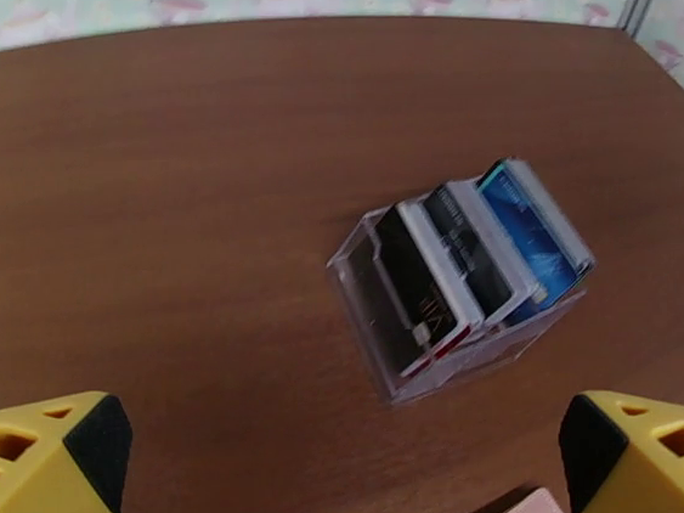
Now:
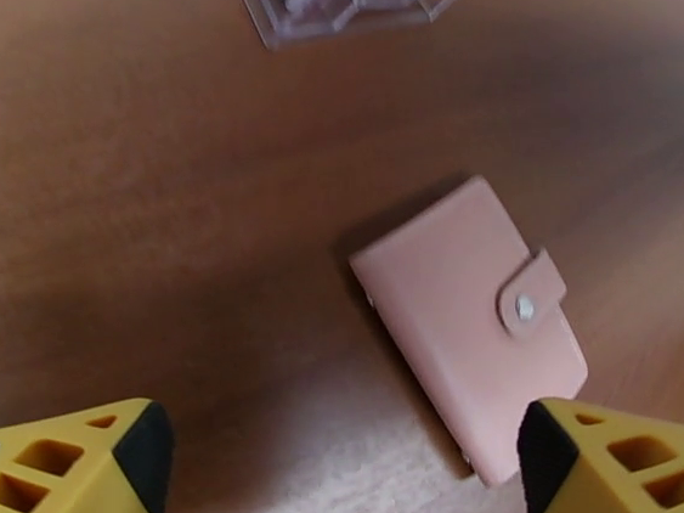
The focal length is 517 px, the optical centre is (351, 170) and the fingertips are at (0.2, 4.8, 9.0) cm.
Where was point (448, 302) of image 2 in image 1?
out of view
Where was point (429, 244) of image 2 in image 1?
out of view
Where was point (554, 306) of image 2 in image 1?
out of view
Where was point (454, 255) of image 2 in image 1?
out of view
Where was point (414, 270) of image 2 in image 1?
out of view
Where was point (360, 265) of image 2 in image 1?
out of view
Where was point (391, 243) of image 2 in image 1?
out of view
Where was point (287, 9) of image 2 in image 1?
[401, 380]
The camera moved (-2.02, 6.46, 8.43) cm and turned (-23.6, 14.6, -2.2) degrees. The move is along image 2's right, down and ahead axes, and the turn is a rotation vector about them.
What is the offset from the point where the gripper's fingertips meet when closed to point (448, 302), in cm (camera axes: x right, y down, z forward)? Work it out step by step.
Same point in image 1: out of view, so can't triangulate
Estimated depth ≈ 18.2 cm
Right of the camera ≈ 3.6 cm
Down from the camera ≈ 4.8 cm
From the fingertips = (right, down, depth) - fingertips = (3.6, 4.8, 18.2) - (0.2, 4.8, 9.0) = (3.4, 0.0, 9.2) cm
Would the fingertips close on that exact spot? no
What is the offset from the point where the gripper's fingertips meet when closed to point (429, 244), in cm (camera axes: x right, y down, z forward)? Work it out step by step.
Same point in image 1: out of view, so can't triangulate
Estimated depth ≈ 18.8 cm
Right of the camera = (x - centre x) · depth / focal length = (429 - 351) · 18.8 / 517 = 2.8 cm
Down from the camera = (y - centre y) · depth / focal length = (244 - 170) · 18.8 / 517 = 2.7 cm
From the fingertips = (right, down, depth) - fingertips = (2.8, 2.7, 18.8) - (0.2, 4.8, 9.0) = (2.6, -2.1, 9.8) cm
Would the fingertips close on that exact spot? no
